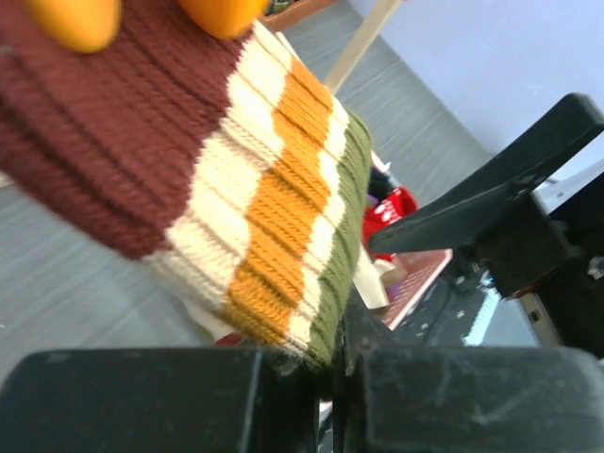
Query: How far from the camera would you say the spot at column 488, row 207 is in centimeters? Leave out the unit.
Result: 20.1
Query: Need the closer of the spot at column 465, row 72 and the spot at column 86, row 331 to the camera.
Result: spot at column 86, row 331
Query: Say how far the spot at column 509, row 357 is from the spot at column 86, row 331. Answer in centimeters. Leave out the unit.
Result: 42.9
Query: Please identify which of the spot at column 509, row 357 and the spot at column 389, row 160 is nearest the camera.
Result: spot at column 509, row 357
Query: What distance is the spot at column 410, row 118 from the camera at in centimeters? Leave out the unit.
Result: 77.1
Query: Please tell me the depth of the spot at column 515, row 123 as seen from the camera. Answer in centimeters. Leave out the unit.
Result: 80.6
